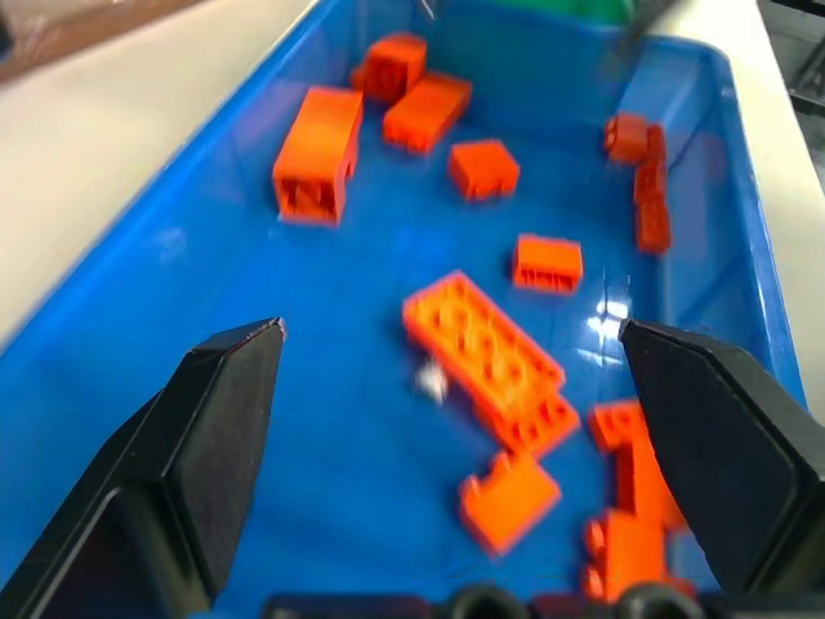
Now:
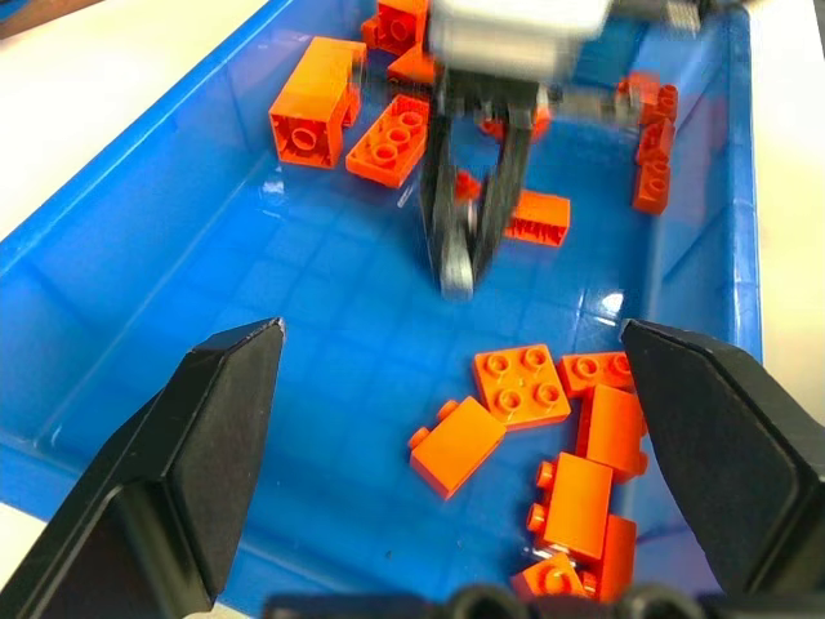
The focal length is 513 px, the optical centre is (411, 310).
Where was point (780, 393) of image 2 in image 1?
on the gripper
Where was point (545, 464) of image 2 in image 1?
[593, 522]
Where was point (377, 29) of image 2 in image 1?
[366, 77]
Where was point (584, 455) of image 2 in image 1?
[633, 513]
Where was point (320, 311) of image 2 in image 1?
[339, 373]
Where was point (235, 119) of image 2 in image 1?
[237, 175]
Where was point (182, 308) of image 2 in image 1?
hidden
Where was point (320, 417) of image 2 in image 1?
[351, 489]
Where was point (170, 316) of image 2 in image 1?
hidden
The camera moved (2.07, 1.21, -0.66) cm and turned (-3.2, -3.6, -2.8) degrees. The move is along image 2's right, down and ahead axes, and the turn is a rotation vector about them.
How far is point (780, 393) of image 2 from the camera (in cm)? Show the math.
Match in image 1: it moves with the camera, so can't triangulate
Depth ≈ 6.8 cm
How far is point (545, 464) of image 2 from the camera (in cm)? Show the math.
Match in image 1: (593, 522)
Lens distortion: small
With the camera's turn undone = (593, 522) rotated by (3.2, 3.6, 2.8) degrees = (616, 503)
Disparity in x = 616 − 545 = 71 px
Pixels from centre = 616 − 411 = 205 px
Depth = (focal length × move right − pixels from centre × move ahead) ÷ disparity = (513 × 2.07 − 205 × (-0.66)) ÷ 71 = (1061.91 − (-135.3)) ÷ 71 = 1197.21 ÷ 71 = 16.9 cm
